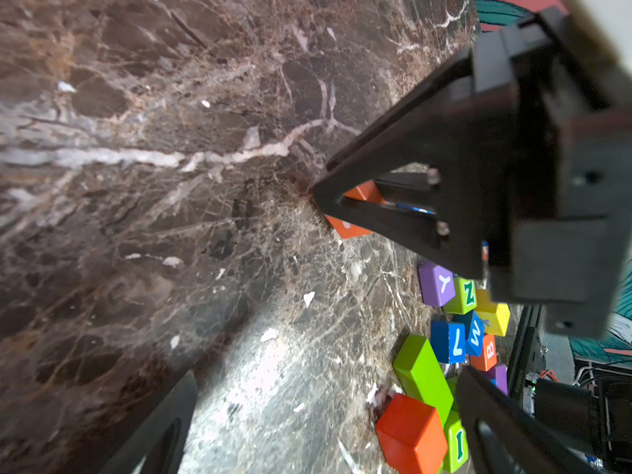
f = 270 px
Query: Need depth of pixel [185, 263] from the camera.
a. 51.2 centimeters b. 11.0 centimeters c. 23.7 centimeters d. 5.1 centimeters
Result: b
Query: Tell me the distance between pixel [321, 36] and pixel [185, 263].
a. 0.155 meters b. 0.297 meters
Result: a
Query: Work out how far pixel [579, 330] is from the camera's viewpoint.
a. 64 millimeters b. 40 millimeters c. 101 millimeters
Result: a
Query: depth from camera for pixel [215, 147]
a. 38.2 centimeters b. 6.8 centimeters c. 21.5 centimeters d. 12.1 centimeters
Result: d
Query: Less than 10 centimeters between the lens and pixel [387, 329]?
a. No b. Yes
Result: a
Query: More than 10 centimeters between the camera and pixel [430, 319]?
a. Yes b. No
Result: a
